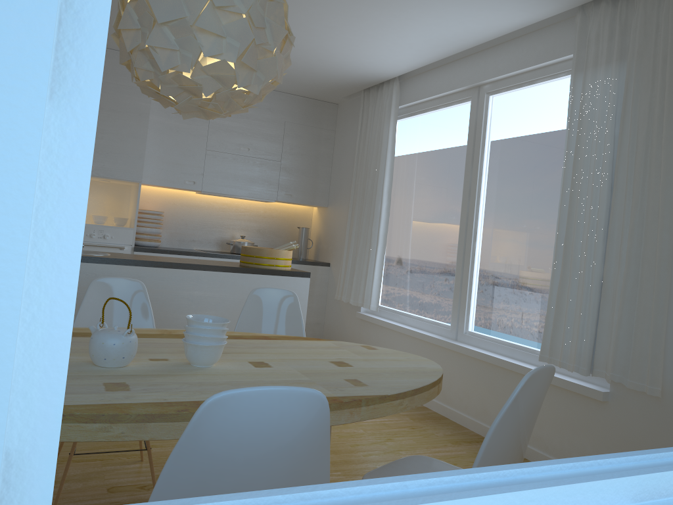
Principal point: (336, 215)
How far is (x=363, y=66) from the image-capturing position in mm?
5001

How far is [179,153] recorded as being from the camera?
224 inches

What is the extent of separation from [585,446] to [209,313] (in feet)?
7.75

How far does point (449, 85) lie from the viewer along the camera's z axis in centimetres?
463

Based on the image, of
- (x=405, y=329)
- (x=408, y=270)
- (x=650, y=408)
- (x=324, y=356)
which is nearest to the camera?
(x=324, y=356)

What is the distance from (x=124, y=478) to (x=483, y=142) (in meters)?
3.16

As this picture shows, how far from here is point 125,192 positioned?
5834mm

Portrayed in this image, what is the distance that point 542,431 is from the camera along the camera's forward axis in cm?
343

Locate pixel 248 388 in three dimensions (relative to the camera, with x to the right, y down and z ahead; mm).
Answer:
(-165, 325, 1097)

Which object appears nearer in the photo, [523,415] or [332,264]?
[523,415]

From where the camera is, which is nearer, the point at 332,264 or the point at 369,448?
the point at 369,448

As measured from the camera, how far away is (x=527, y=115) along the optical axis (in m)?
3.96

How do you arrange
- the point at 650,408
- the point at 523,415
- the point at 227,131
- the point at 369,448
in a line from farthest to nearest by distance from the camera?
the point at 227,131 > the point at 369,448 > the point at 650,408 > the point at 523,415

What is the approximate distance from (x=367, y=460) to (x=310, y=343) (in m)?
1.05

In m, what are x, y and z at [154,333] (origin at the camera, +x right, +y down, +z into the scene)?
(-0.77, 0.50, 2.45)

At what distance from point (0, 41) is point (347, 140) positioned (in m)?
5.90

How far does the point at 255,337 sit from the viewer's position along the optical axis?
2.60 m

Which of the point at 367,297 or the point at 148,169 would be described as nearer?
the point at 367,297

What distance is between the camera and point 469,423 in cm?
399

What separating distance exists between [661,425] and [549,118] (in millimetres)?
1916

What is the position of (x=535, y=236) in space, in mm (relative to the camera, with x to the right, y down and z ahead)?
(1290, 134, 3773)

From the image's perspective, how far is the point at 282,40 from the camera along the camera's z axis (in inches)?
81.6

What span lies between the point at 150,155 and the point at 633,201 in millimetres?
4233
